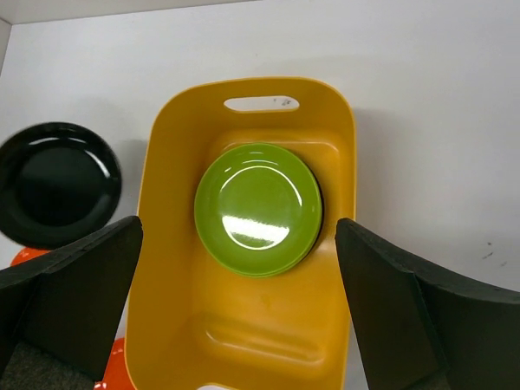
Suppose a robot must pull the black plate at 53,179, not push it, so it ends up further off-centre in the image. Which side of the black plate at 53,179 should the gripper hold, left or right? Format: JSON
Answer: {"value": "left"}
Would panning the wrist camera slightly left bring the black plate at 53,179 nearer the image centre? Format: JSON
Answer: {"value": "yes"}
